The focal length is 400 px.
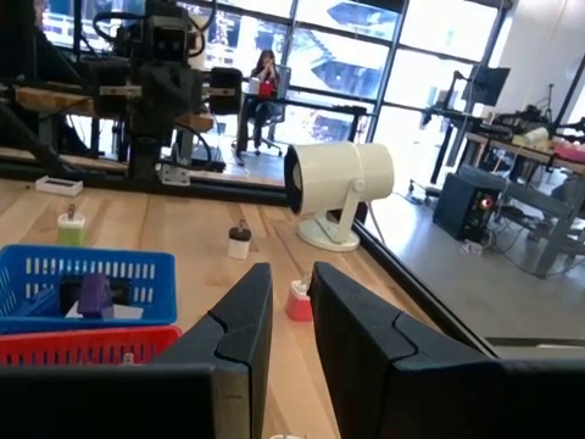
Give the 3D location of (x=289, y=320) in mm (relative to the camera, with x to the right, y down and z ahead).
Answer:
(-4, 108, 431)

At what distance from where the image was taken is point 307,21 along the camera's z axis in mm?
3978

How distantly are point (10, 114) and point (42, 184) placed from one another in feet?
0.43

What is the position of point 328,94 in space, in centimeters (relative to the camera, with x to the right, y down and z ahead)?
(37.0, -132.1, 422.2)

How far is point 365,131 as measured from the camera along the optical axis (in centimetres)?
434.6

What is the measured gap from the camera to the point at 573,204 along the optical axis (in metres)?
2.94

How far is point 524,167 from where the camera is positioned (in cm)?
342.3

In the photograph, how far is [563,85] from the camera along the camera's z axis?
3.70 m

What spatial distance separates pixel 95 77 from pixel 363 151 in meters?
0.38

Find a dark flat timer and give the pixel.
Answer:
(70,292)

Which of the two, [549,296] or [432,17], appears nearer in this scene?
[549,296]

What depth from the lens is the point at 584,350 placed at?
2.24 meters

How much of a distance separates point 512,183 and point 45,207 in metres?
3.48

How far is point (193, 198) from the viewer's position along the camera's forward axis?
2.358ft

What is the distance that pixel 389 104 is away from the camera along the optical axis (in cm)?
434.7

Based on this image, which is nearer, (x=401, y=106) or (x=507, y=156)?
(x=507, y=156)

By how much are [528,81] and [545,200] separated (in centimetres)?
139.6

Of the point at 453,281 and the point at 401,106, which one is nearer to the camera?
the point at 453,281
